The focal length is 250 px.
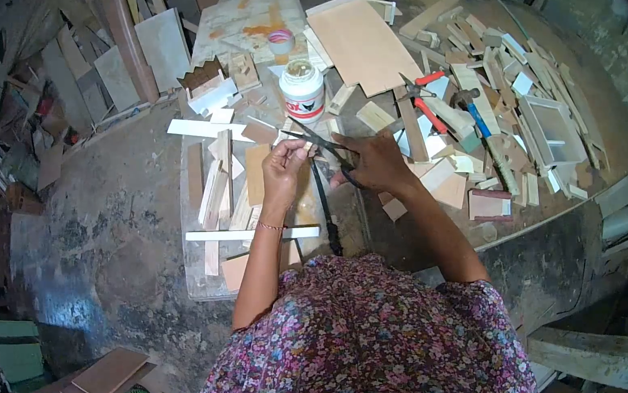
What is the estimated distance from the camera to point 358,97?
0.55 metres

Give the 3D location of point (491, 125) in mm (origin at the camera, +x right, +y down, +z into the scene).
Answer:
(443, -180, 485)

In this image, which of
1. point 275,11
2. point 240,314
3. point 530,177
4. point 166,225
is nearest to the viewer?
point 240,314

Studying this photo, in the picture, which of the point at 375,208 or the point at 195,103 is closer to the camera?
the point at 375,208

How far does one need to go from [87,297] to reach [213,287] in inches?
95.71

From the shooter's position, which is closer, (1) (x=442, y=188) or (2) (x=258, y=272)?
(2) (x=258, y=272)

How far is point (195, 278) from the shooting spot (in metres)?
0.53

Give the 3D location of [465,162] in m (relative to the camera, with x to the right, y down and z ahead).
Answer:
(0.350, -0.082, 0.493)

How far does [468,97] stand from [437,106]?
0.12m

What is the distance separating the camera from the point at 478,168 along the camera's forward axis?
0.50 m

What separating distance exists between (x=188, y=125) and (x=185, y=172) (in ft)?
0.51

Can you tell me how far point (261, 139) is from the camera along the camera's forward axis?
61.4 cm

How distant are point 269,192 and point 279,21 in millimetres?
781

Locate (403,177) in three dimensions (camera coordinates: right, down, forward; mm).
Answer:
(124, -27, 329)

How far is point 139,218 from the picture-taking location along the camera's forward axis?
157.7 centimetres

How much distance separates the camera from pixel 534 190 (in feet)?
1.52

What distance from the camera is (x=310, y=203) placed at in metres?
0.56

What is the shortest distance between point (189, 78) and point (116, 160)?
1.98 m

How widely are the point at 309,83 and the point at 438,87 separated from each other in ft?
1.11

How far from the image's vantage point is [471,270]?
29.9 centimetres

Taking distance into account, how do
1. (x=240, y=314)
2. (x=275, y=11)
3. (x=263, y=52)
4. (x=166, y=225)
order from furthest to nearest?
(x=166, y=225) → (x=275, y=11) → (x=263, y=52) → (x=240, y=314)

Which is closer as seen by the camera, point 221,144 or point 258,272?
point 258,272

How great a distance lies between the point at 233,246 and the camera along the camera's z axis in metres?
0.54
